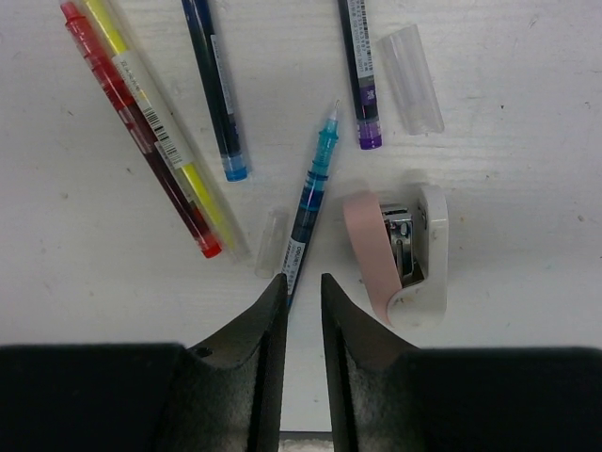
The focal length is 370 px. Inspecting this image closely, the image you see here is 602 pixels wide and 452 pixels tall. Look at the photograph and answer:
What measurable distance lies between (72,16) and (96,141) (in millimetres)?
49

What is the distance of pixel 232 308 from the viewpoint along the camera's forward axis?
200mm

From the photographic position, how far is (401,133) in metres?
0.159

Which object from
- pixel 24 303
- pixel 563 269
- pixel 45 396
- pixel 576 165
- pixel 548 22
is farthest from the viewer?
pixel 24 303

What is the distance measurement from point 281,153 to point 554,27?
0.386 feet

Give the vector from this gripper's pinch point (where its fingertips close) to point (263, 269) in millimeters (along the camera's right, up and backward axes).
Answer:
(-21, -1, -39)

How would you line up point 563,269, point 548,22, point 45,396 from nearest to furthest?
point 45,396 < point 548,22 < point 563,269

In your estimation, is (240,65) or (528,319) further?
(528,319)

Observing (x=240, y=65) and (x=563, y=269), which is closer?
(x=240, y=65)

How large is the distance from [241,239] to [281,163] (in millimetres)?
44

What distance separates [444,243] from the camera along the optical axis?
0.496 ft

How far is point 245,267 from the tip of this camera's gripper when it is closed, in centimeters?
5.0

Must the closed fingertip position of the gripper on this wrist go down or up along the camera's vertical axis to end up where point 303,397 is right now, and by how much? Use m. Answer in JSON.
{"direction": "down", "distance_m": 0.083}

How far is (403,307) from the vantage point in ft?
0.540

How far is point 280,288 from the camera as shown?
0.139 m

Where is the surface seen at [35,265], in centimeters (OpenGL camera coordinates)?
(-14.4, -1.8, -19.3)

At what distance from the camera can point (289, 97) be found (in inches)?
6.08

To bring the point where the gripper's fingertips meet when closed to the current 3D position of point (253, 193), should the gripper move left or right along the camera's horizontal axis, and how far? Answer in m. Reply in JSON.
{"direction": "left", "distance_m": 0.024}

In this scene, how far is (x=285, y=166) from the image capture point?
16.7 centimetres

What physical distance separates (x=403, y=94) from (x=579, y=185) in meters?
0.092

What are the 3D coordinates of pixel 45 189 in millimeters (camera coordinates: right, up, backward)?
(-126, 20, -175)

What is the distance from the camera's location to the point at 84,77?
15.4 centimetres

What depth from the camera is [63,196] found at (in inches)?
6.94

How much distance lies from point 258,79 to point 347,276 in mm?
101

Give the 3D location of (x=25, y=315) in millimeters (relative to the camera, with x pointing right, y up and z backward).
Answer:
(-160, -48, -207)

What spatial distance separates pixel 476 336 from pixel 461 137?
110 millimetres

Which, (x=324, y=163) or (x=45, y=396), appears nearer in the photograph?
(x=45, y=396)
